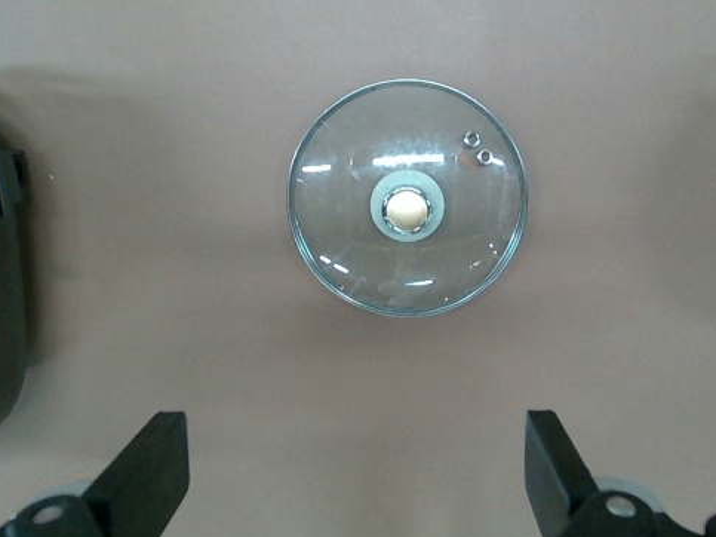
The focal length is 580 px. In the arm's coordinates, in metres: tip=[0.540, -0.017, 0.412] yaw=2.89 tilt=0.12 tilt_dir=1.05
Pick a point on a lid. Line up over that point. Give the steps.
Lid: at (408, 192)
Spot straight below the gripper: (395, 195)
Gap right in the picture: about 0.011 m
Gap up in the picture: about 0.003 m
Picture right, in the arm's axes = (cos(yaw), sin(yaw)) = (cos(2.89), sin(2.89)) = (-0.969, 0.249)
Picture up, in the arm's axes = (-sin(yaw), cos(yaw)) = (-0.249, -0.969)
Move = gap right * picture right + gap up * picture up = 0.011 * (-0.969, 0.249) + 0.003 * (-0.249, -0.969) = (-0.011, 0.000) m
Goal = tip + move = (0.540, -0.017) + (-0.011, 0.000) = (0.529, -0.017) m
Length of the move = sqrt((-0.011)^2 + 0.000^2) = 0.011 m
Already lined up (within 0.02 m)? 0.011 < 0.02, so yes
